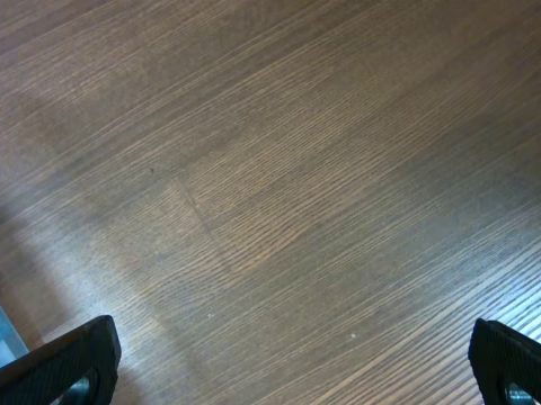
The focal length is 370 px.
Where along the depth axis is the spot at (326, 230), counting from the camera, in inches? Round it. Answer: The spot at (326, 230) appears at a camera distance of 12 inches.
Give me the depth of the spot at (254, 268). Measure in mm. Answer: The range from the camera to the spot at (254, 268) is 310 millimeters.
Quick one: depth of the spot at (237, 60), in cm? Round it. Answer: Along the camera's viewing axis, the spot at (237, 60) is 32 centimeters out.
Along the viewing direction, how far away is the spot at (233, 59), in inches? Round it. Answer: In this image, the depth of the spot at (233, 59) is roughly 13 inches.
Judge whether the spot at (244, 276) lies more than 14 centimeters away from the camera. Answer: Yes.
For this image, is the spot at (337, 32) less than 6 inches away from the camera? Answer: No.
